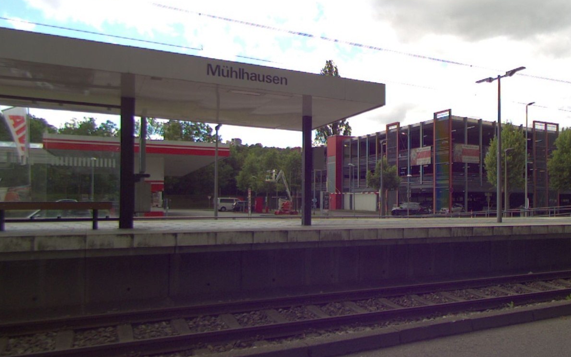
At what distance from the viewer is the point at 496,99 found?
13.2 metres

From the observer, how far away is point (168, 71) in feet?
25.9

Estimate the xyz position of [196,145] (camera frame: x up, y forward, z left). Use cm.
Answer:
(249, 3908, 691)

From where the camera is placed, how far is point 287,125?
1260 centimetres

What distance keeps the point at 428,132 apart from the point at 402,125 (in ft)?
24.2

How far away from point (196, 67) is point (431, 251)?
5986 millimetres

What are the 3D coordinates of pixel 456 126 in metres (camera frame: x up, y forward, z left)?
(6.54, 59.16, -22.23)

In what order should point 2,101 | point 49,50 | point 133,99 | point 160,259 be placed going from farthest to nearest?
point 2,101 > point 133,99 > point 160,259 > point 49,50

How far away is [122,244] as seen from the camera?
7.12m

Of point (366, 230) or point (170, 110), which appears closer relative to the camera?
point (366, 230)

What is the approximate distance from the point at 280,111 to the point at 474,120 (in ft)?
159

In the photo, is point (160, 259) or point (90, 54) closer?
point (90, 54)

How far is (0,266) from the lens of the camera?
7.20 m

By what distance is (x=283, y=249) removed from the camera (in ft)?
28.9

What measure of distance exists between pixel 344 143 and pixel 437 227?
6671 cm

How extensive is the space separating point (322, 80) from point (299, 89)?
500mm

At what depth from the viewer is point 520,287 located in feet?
27.4

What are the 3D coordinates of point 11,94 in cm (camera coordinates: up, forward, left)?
(137, 890, 464)

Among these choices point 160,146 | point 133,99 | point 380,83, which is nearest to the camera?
point 380,83

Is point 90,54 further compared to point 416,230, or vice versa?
point 416,230

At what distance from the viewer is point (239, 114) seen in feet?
36.9

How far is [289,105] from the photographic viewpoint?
995cm

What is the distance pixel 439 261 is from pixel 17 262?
7.72m
